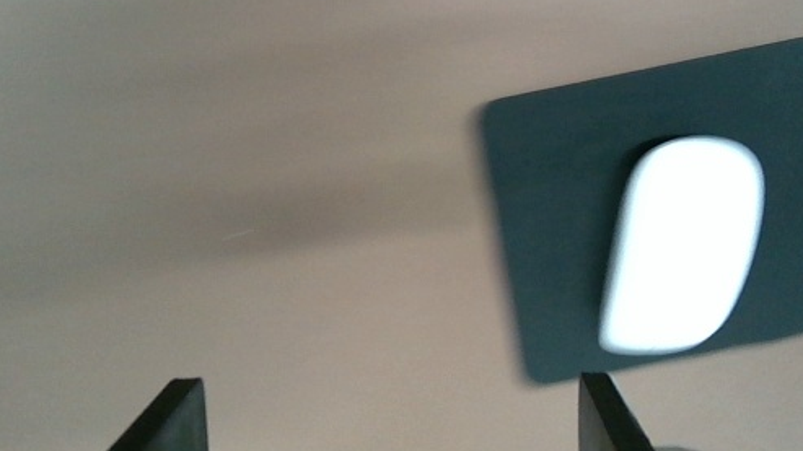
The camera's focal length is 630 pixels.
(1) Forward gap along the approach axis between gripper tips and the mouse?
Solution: 4.5 in ahead.
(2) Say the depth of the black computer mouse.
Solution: I can't answer that: there isn't a black computer mouse in the photo.
